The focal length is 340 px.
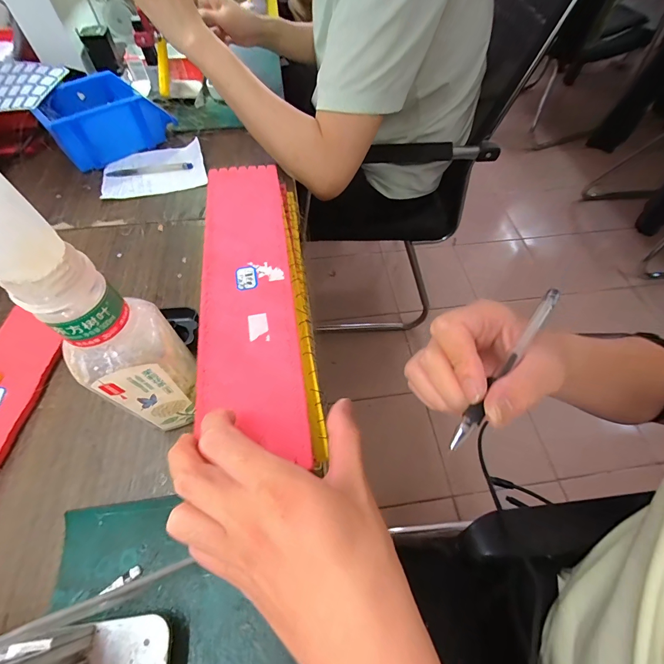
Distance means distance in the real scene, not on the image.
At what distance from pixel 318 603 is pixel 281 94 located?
812mm

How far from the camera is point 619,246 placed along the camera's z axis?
137.7cm

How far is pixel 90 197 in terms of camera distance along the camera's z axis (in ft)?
1.66

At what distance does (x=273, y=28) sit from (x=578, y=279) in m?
1.29

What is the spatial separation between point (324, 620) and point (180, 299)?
357 mm

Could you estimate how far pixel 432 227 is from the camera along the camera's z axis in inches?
33.57

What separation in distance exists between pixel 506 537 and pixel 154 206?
1.957 ft

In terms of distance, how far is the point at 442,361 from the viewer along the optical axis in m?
0.21

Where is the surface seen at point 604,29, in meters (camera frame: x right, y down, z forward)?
(1.130, -1.254, 1.412)

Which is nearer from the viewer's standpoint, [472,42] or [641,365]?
[641,365]

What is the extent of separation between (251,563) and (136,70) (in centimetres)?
81.3

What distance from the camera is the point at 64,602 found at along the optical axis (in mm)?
258

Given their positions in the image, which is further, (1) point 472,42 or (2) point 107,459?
(1) point 472,42

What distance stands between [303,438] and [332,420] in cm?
2.5

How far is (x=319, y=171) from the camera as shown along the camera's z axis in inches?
19.73

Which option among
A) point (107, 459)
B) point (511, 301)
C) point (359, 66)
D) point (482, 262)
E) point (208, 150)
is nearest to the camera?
point (107, 459)

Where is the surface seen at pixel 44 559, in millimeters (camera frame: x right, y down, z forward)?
(-230, 183, 274)

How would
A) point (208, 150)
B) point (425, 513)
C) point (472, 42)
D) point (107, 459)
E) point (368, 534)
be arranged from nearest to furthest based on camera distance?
1. point (368, 534)
2. point (107, 459)
3. point (472, 42)
4. point (208, 150)
5. point (425, 513)

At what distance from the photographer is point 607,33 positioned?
1436mm

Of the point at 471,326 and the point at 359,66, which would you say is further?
the point at 359,66

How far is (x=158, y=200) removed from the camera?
508 millimetres

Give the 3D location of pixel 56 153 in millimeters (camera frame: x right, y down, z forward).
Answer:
(-448, -290, 555)

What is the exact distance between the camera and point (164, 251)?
0.45 meters
